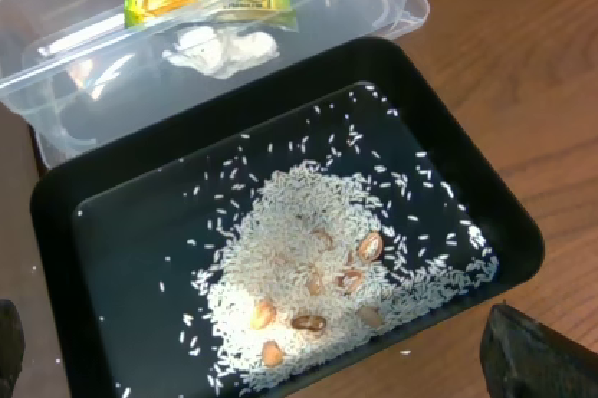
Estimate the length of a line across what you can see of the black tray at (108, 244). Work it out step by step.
Real span ≈ 27.2 cm
Edges: (57, 331), (476, 149)
Span in pixels = √((476 − 57)² + (331 − 149)²) = 457 px
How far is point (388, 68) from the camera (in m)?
0.327
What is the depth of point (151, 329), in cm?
29.2
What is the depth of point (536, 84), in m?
0.330
